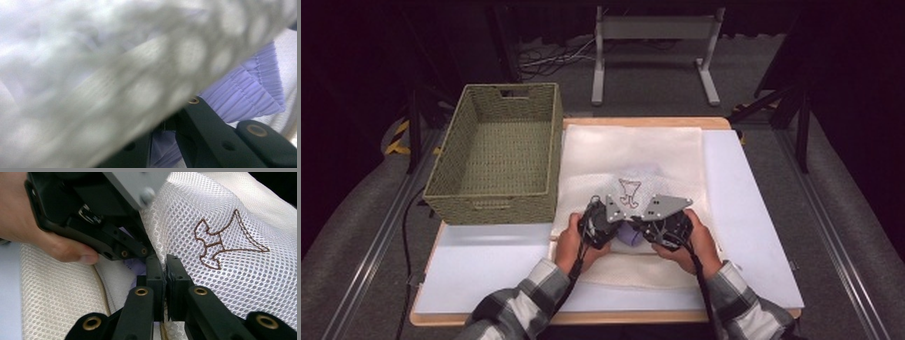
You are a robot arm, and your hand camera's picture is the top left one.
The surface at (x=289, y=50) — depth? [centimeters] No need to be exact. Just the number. 14
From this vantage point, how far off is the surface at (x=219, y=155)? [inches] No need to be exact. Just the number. 2
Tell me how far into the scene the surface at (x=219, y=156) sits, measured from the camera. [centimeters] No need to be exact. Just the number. 5
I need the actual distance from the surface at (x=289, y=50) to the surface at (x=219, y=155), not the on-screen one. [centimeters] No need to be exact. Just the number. 16
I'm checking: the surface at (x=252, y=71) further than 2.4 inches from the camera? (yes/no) Yes.
